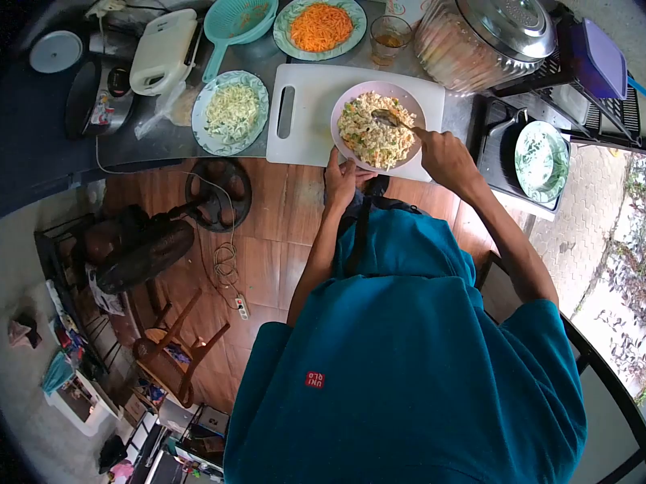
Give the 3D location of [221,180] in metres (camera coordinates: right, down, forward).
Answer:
(-0.615, -0.371, 1.371)

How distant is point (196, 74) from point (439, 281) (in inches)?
31.05

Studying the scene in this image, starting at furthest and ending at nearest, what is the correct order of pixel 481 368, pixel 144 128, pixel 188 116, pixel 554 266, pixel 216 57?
1. pixel 554 266
2. pixel 188 116
3. pixel 144 128
4. pixel 216 57
5. pixel 481 368

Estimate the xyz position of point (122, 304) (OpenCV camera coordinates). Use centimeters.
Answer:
(-157.2, 46.6, 140.5)

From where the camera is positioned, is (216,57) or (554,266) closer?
(216,57)

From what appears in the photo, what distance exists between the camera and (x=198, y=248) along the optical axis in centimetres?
159.2

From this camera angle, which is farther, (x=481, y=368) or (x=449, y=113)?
(x=449, y=113)

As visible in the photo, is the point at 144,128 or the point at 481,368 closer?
the point at 481,368

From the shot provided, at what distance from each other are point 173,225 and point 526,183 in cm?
120.4

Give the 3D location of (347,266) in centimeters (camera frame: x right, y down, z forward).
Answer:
(4.4, 4.4, 44.7)

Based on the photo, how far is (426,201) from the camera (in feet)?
4.25

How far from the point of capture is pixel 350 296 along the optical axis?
1.172ft

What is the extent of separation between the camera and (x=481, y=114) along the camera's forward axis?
45.9 cm

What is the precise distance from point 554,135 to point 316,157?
63.8 cm

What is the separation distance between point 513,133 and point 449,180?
1.122ft

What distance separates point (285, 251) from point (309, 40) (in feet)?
3.99

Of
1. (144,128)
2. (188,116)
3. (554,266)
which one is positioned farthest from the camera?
(554,266)

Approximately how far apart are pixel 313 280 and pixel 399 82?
47.3 cm

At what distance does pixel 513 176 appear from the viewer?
45.8 cm

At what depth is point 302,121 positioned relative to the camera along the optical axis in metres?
0.52

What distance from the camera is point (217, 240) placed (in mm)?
1553

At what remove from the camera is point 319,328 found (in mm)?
307

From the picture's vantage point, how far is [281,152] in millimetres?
547
